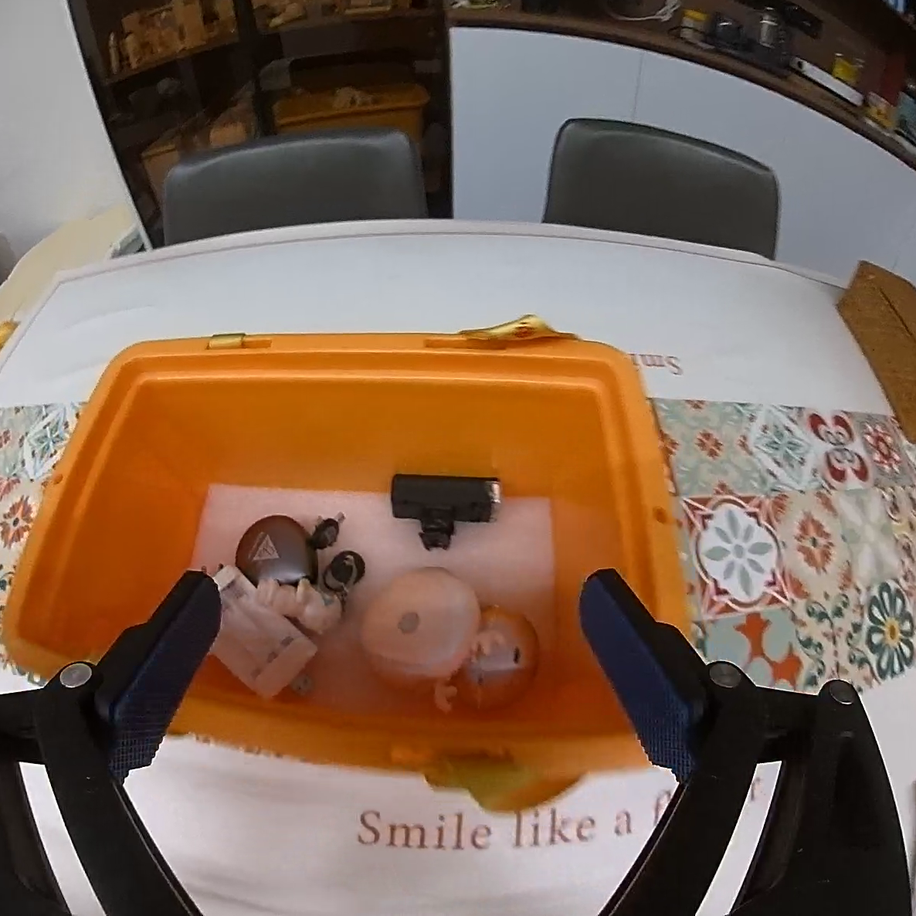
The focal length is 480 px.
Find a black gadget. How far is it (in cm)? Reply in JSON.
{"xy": [445, 503], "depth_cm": 29.6}
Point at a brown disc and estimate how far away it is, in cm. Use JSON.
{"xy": [275, 550], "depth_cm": 28.4}
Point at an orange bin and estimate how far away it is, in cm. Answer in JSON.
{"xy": [362, 391], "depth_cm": 24.9}
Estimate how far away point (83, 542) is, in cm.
20.6
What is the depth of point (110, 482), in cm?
23.1
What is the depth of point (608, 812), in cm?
20.9
